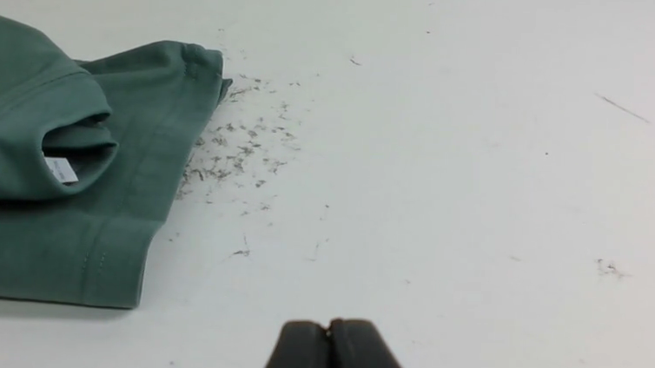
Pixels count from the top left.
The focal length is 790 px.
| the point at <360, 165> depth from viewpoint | 16.8 in. |
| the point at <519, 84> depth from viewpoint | 20.1 in. |
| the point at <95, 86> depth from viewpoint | 15.3 in. |
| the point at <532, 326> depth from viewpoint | 13.2 in. |
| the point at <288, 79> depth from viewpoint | 19.9 in. |
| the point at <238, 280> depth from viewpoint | 13.8 in. |
